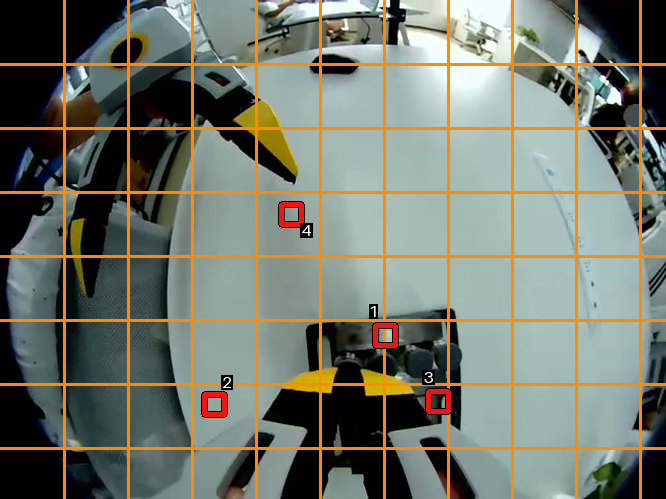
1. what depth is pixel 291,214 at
About 8.9in.
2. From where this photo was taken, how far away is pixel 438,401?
About 6.2in.
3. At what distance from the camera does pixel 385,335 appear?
About 5.8in.
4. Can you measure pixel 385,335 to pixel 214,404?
About 7.9in.
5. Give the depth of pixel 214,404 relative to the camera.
About 6.9in.
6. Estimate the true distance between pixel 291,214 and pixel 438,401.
About 9.2in.
